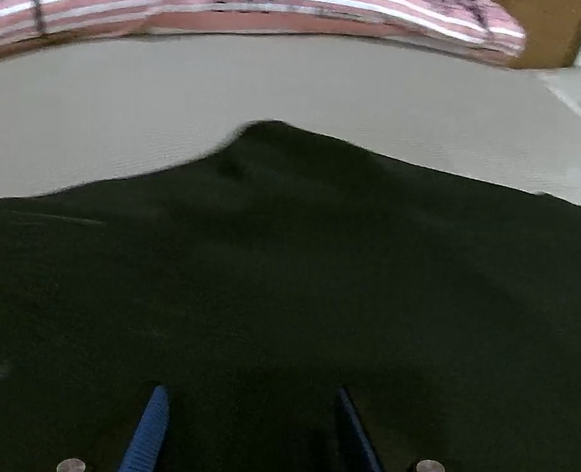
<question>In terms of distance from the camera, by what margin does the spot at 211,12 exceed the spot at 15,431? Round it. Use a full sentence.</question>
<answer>The spot at 211,12 is more remote from the camera than the spot at 15,431 by 0.27 m.</answer>
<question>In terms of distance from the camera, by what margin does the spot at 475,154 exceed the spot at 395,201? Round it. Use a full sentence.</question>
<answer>The spot at 475,154 is more remote from the camera than the spot at 395,201 by 0.08 m.</answer>
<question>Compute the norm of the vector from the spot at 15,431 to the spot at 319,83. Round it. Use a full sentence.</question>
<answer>The real-world distance between the spot at 15,431 and the spot at 319,83 is approximately 0.35 m.</answer>
